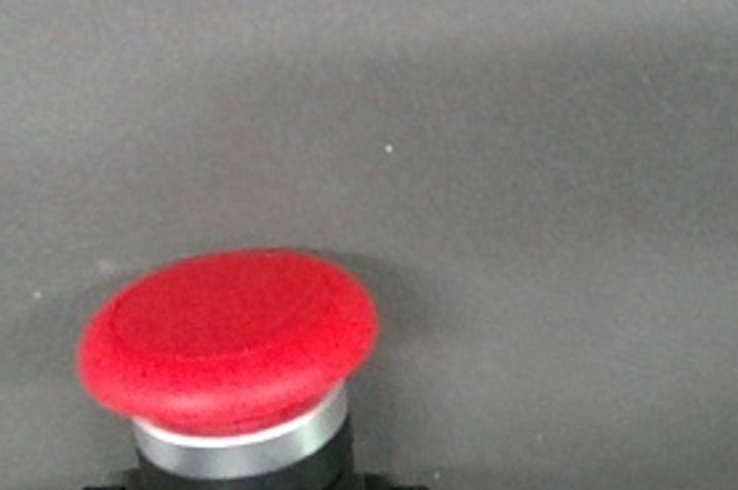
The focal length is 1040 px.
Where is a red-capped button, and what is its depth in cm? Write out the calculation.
Pixel: (217, 347)
Edge pixels: (81, 343), (371, 343)
Apparent size = 371 - 81 = 290 px
Actual size ≈ 3.8 cm
Distance = focal length × actual size / apparent size = 1040 × 3.8 / 290 = 13.6 cm
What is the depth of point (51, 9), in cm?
14.2
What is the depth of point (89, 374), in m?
0.13
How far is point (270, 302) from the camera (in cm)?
13.7
